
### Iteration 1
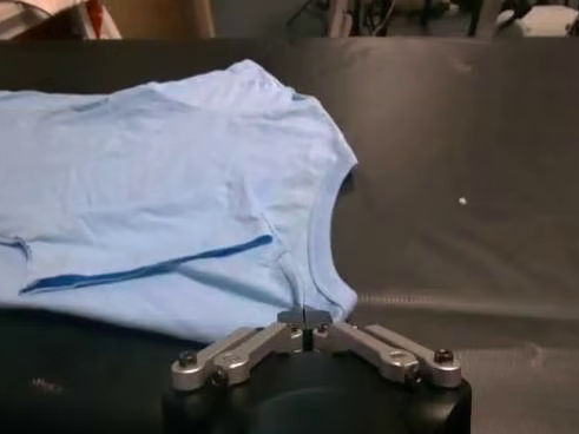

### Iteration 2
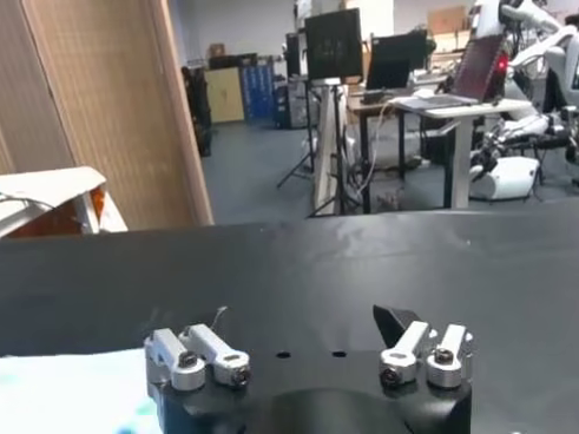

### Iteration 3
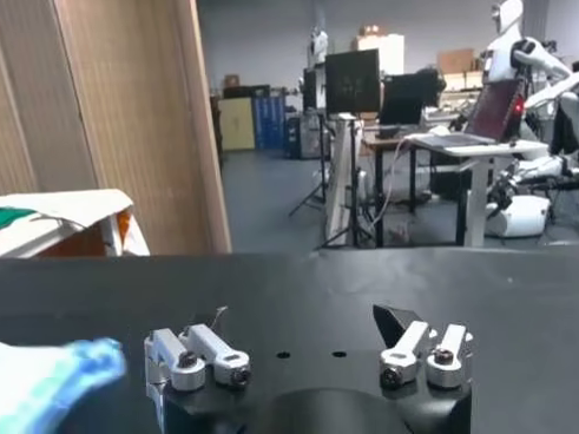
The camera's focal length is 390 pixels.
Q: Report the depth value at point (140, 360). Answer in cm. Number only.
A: 40.3
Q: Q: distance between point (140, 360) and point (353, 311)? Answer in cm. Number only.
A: 24.3
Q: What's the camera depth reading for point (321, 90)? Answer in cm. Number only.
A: 298.7
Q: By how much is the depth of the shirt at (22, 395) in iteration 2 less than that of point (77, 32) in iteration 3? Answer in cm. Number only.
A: 134.0
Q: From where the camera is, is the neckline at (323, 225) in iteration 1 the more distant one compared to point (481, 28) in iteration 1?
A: No.
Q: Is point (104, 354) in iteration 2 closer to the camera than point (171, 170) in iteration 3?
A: Yes.
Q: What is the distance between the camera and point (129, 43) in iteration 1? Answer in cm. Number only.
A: 63.3
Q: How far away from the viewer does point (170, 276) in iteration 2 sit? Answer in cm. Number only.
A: 49.3
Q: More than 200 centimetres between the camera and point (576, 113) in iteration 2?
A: No.
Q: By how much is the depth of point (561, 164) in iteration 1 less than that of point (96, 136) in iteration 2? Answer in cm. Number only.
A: 145.7
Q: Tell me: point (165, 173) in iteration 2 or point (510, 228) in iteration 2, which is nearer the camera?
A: point (510, 228) in iteration 2
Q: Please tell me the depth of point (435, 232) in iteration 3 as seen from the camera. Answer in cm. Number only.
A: 287.3
